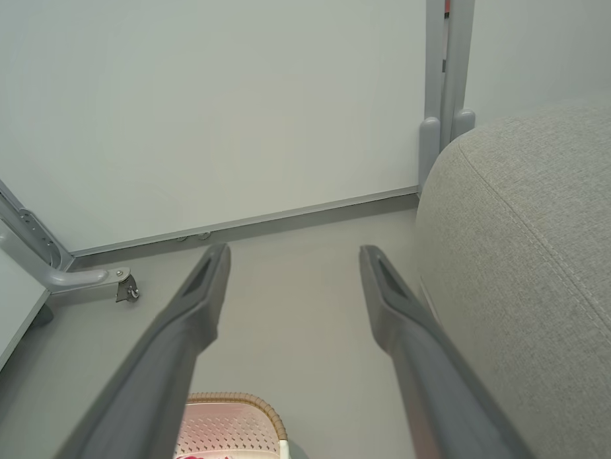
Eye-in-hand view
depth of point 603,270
Roughly 22.6 cm from the viewpoint.
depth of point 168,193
Roughly 78.1 cm from the viewpoint.
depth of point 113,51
Roughly 58.4 cm from the viewpoint.
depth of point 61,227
Roughly 83.3 cm from the viewpoint.
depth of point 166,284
Roughly 82.6 cm from the viewpoint.
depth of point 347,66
Roughly 62.8 cm from the viewpoint.
